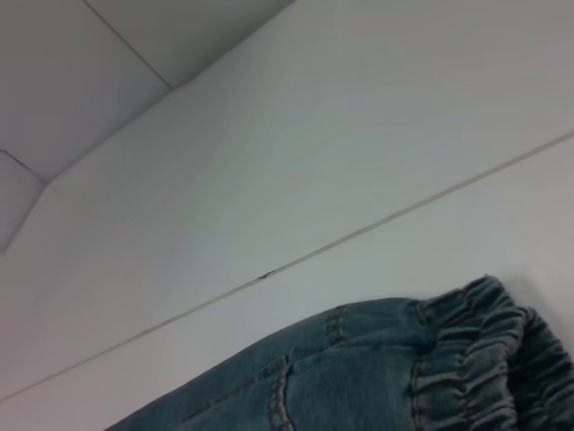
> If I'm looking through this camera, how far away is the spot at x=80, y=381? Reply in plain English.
52 cm from the camera.
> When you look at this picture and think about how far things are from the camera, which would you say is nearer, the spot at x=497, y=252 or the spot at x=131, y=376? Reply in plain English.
The spot at x=497, y=252 is nearer.
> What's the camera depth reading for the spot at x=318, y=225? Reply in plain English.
Approximately 43 cm.
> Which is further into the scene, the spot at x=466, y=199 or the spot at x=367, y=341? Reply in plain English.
The spot at x=466, y=199 sits farther back.
